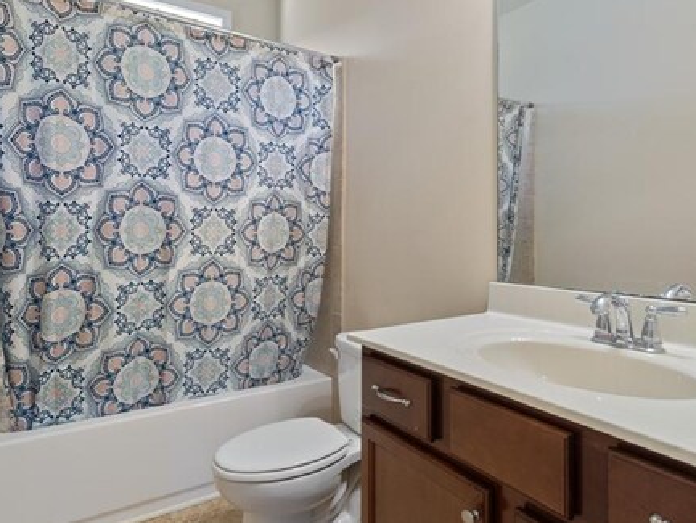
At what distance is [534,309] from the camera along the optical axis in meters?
1.31

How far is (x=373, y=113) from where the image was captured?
1972 millimetres

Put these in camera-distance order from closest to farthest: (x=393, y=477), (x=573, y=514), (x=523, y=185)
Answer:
(x=573, y=514) < (x=393, y=477) < (x=523, y=185)

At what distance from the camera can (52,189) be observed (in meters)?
1.60

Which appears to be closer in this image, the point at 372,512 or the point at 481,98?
the point at 372,512

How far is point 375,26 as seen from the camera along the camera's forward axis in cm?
191

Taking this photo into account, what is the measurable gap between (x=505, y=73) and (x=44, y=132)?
1.56 meters

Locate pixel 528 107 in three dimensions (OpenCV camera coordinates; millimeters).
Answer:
(544, -468, 1342)

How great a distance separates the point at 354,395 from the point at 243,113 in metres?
1.25

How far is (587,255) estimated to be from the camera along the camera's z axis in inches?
47.7

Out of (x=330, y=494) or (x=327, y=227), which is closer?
(x=330, y=494)

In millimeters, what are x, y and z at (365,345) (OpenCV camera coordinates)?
(43, 198, 1103)

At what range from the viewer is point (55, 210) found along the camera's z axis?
1.61 meters

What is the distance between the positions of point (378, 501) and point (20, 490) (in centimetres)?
126

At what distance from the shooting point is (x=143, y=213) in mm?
1771

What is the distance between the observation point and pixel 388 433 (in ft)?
3.50

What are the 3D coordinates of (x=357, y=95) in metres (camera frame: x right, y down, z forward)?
(0.05, -0.77, 2.07)

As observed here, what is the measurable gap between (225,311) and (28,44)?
119 centimetres

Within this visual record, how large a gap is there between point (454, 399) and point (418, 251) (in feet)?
2.99

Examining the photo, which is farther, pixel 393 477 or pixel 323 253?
pixel 323 253

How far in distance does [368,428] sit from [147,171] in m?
1.29

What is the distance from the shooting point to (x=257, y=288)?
6.76ft

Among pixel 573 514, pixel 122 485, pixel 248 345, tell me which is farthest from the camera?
pixel 248 345
